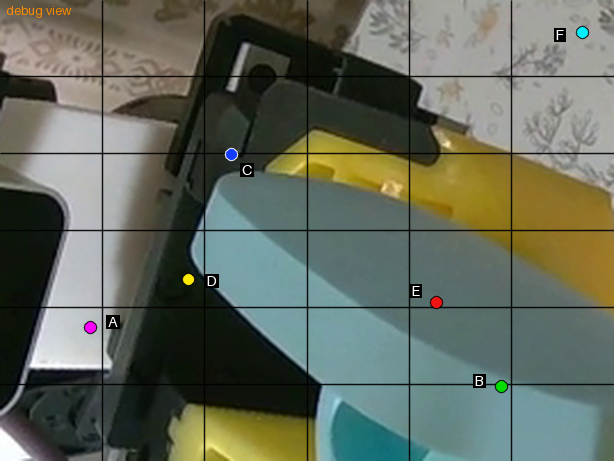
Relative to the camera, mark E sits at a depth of 0.08 m.
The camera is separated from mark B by 0.07 m.
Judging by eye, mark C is 0.16 m from the camera.
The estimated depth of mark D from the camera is 0.17 m.
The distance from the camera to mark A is 0.18 m.
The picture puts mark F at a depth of 0.45 m.
